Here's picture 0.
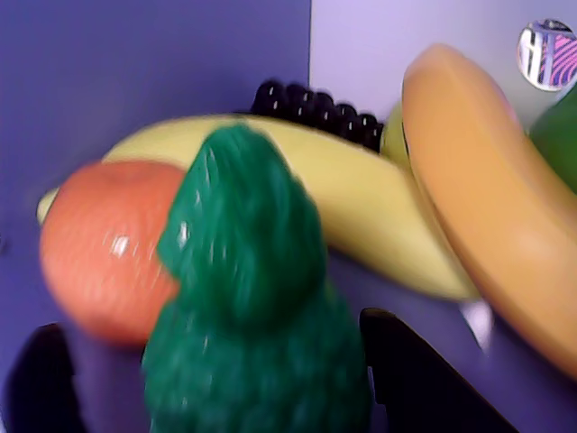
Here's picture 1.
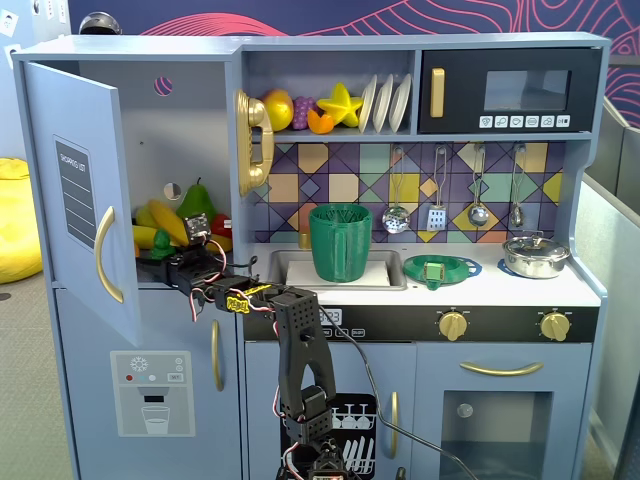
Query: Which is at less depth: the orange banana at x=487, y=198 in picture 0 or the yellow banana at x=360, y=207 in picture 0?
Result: orange banana
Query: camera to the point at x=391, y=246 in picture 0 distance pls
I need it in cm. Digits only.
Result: 17.2
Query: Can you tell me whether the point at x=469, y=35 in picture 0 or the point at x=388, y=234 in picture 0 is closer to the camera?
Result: point at x=388, y=234 in picture 0
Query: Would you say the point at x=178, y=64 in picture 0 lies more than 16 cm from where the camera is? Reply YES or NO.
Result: YES
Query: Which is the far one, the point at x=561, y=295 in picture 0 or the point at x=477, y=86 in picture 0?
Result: point at x=477, y=86 in picture 0
